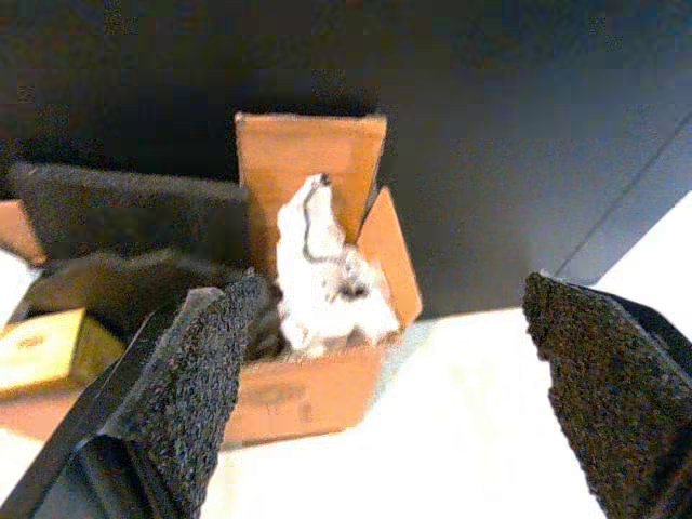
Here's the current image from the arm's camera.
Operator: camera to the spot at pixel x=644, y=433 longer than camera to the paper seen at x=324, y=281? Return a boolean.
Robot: false
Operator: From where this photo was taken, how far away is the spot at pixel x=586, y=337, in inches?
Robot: ~3.3 inches
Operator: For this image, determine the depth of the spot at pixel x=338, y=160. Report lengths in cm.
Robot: ~45.3 centimetres
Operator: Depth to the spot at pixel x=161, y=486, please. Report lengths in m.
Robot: ~0.066 metres
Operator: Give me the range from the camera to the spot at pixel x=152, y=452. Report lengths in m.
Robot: ~0.063 metres
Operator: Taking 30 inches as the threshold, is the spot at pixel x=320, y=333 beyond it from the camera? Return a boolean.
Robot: false
